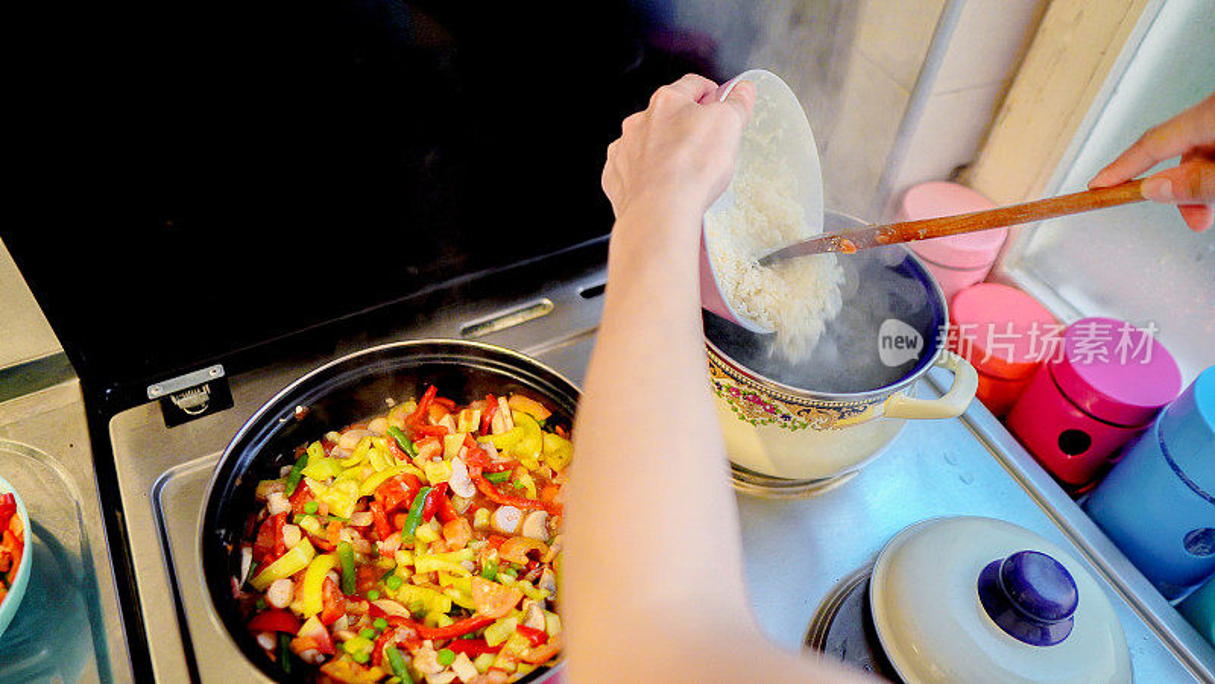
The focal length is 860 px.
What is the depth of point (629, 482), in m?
0.345
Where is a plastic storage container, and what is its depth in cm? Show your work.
Position in the image: (1094, 397)
Edge pixels: (1036, 458), (1151, 338)
Size in pixels = sqrt((1151 - 1036)**2 + (458 - 338)**2) = 166 px
True size ~ 13.6 cm
Distance from the camera = focal length * true size / size in pixels = 860 * 13.6 / 166 = 70.5 cm
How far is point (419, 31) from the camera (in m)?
0.532
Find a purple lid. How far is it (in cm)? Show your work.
Position in the image: (1115, 371)
Edge pixels: (1063, 348), (1174, 397)
Size in pixels = sqrt((1174 - 1063)**2 + (397 - 348)**2) = 121 px
True size ~ 9.7 cm
Distance from the camera = focal length * true size / size in pixels = 860 * 9.7 / 121 = 68.9 cm
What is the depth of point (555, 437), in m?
0.600
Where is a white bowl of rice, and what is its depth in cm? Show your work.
Position in the image: (767, 227)
Edge pixels: (767, 72), (776, 351)
Size in pixels = sqrt((776 - 767)**2 + (351 - 72)**2) = 279 px
True size ~ 18.5 cm
Distance from the camera = focal length * true size / size in pixels = 860 * 18.5 / 279 = 57.0 cm
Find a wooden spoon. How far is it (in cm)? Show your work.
Position in the image: (963, 221)
Edge pixels: (760, 260), (1142, 193)
Size in pixels = sqrt((1142 - 760)**2 + (260 - 193)**2) = 388 px
True size ~ 21.8 cm
Distance from the camera = focal length * true size / size in pixels = 860 * 21.8 / 388 = 48.3 cm
